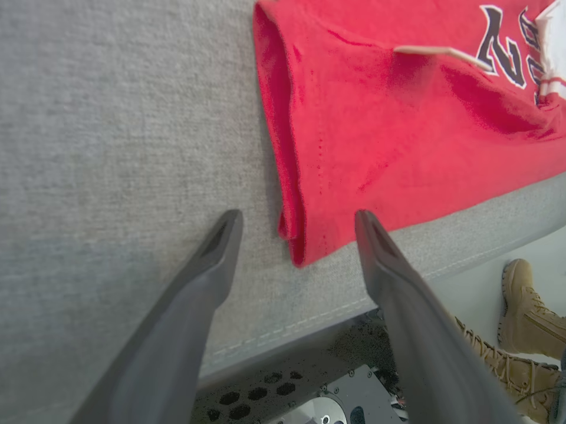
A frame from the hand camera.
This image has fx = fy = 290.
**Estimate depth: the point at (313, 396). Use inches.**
14.1 in.

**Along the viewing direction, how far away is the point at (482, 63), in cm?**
17.4 cm.

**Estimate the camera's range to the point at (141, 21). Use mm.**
83 mm.

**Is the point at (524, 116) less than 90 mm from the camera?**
No.

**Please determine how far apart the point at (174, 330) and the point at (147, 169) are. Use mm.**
49 mm.

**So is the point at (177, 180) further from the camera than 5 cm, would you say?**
Yes.

